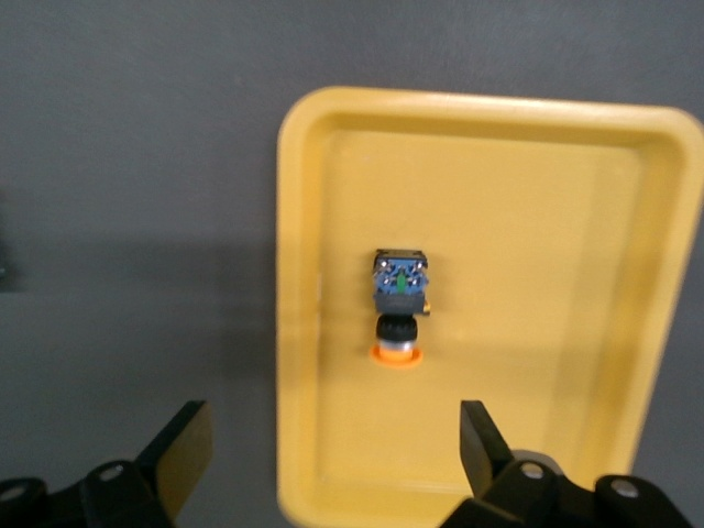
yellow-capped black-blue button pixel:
[399, 303]
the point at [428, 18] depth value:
26.7 cm
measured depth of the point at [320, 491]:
35.5 cm
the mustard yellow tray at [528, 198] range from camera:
29.3 cm
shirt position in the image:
Not in the image
